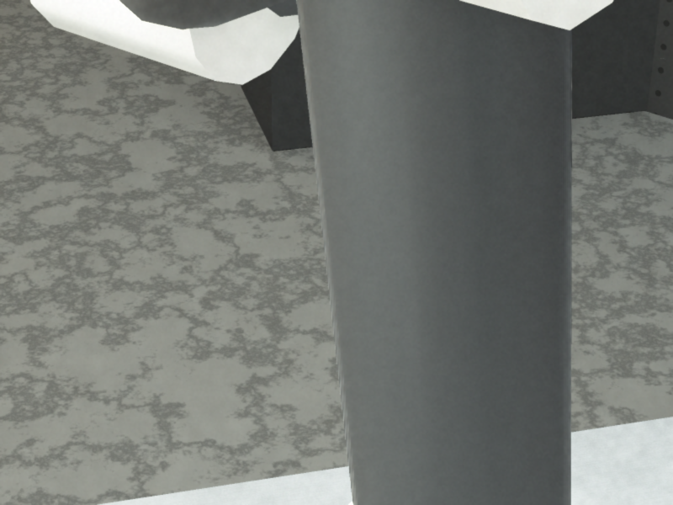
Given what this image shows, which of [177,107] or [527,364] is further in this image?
[177,107]

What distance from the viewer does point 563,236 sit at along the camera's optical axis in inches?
14.29

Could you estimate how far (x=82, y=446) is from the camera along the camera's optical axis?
7.262 feet

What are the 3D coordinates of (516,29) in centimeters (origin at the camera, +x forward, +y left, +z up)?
(31.9, -3.4, 4.2)

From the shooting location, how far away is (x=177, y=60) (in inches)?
23.09

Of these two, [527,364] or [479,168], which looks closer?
[479,168]

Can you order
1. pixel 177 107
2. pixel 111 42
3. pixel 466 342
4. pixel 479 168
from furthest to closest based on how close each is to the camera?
1. pixel 177 107
2. pixel 111 42
3. pixel 466 342
4. pixel 479 168

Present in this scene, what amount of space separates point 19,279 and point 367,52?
2301mm

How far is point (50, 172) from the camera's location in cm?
286.7

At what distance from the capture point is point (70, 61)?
3.262m

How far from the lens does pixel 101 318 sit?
8.132ft

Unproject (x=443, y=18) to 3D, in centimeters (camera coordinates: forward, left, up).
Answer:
(31.3, -2.0, 4.3)

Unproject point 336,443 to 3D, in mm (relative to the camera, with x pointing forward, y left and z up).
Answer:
(2224, -1, -252)

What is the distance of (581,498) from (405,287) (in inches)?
16.31

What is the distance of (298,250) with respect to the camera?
265.3 cm

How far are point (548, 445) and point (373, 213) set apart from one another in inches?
3.26

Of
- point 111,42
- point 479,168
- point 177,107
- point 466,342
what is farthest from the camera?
point 177,107

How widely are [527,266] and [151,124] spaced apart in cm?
271.2

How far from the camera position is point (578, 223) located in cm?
273.5

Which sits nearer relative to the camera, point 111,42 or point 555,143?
point 555,143

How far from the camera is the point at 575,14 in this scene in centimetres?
30.7

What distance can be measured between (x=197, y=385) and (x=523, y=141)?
202.4cm

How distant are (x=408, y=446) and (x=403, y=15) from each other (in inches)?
4.48
